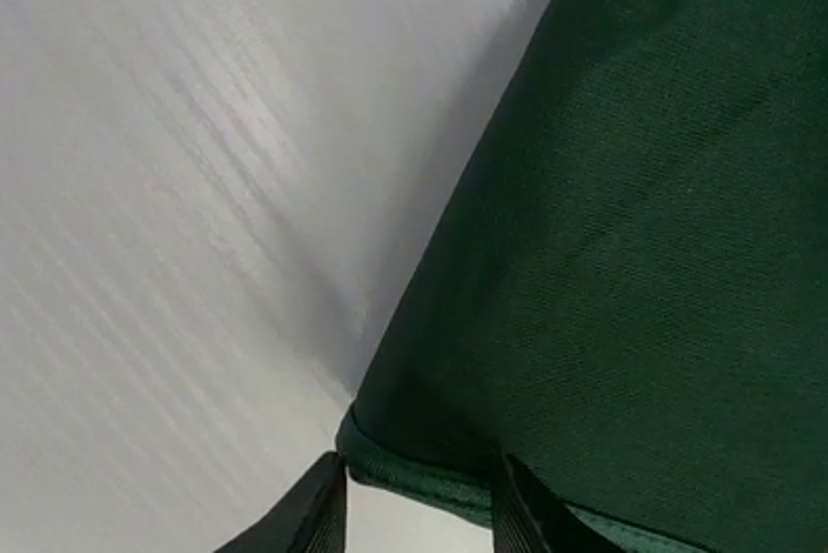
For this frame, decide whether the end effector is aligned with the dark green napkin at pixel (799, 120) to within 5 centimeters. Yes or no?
no
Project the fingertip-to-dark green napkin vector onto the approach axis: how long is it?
2.4 centimeters
